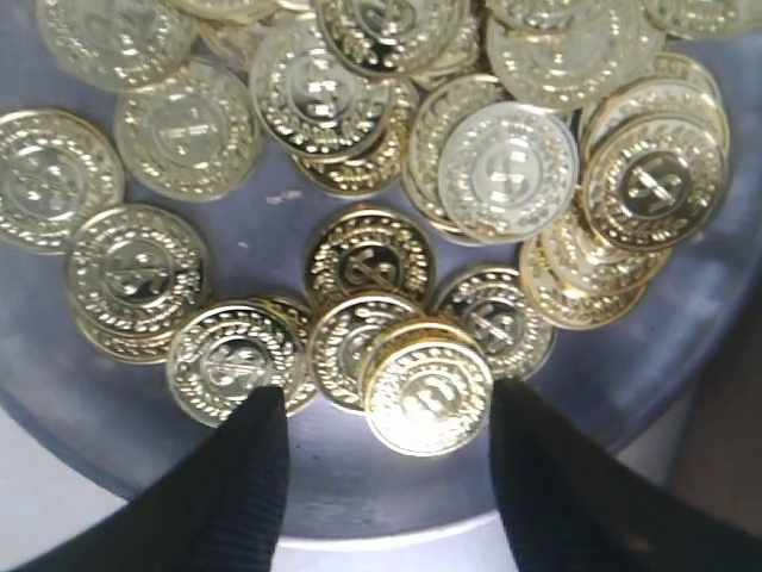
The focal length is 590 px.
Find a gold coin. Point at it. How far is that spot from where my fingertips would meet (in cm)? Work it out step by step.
Where the fingertips would meet: at (386, 427), depth ≈ 12.0 cm
Gold coin: at (569, 309), depth ≈ 15.1 cm
Ahead = object depth - fingertip depth = 15.1 - 12.0 = 3.1 cm
Right of the fingertips ≈ 4.7 cm
Down from the fingertips ≈ -2.2 cm
Distance = √(ahead² + right² + down²) = √(3.1² + 4.7² + (-2.2)²) = 6.0 cm
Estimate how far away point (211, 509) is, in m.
0.075
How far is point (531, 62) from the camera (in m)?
0.132
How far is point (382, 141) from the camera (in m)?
0.141
